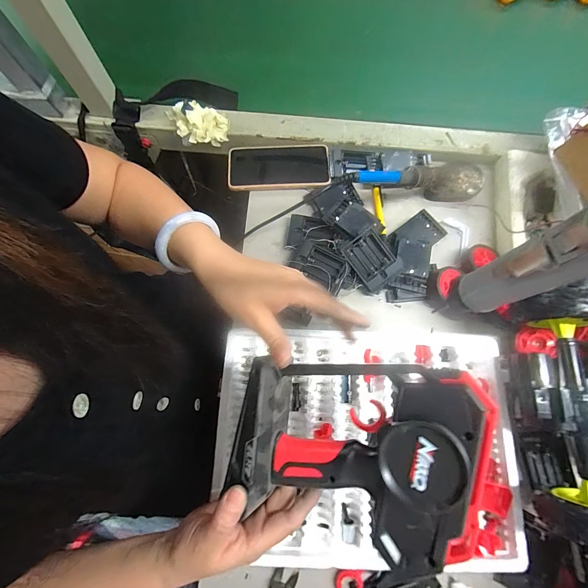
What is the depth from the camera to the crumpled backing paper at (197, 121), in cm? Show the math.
Edge pixels: (169, 119), (227, 119)
True size across the view ≈ 9.3 cm
Size in the image = 227 − 169 = 58 px
Focal length ≈ 300 px
Distance from the camera = focal length × true size ÷ size in the image = 300 × 9.3 ÷ 58 = 48.1 cm
